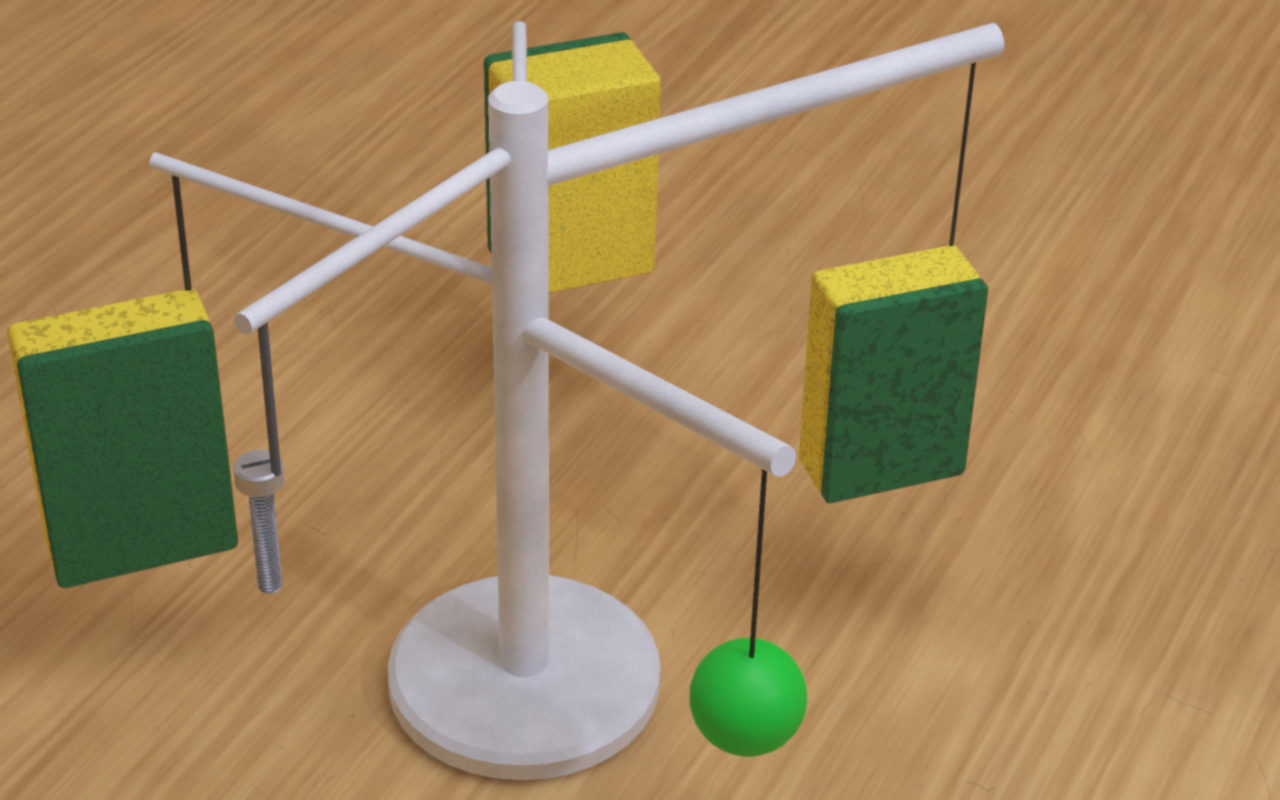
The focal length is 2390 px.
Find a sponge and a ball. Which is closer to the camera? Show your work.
Sponge: pixel (891, 372), depth ≈ 87.0 cm
Ball: pixel (748, 697), depth ≈ 78.2 cm
Compare the depths: 78.2 < 87.0
Closer: ball
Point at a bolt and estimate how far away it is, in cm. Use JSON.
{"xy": [263, 514], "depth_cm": 74.4}
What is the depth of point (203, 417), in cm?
86.7
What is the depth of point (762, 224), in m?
1.200
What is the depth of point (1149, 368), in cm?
111.2
